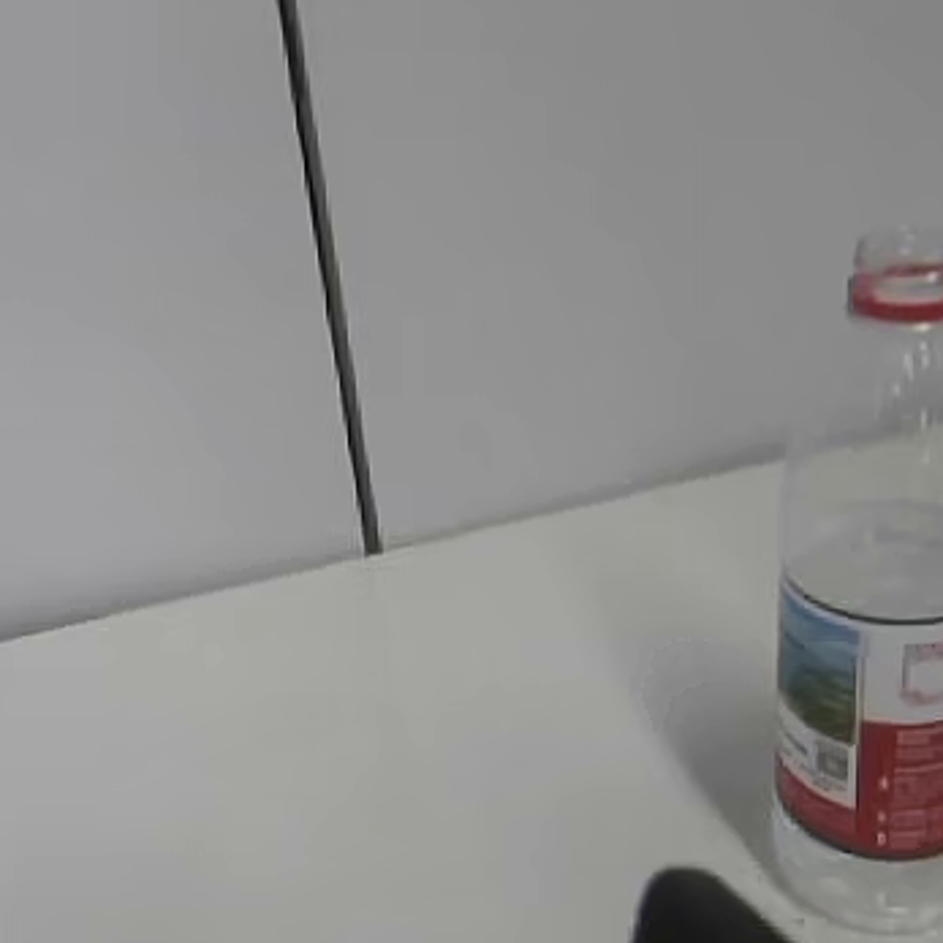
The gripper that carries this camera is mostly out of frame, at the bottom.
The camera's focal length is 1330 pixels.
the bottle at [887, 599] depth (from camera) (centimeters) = 36
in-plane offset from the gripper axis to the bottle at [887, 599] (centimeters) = 16 to the right and 6 down
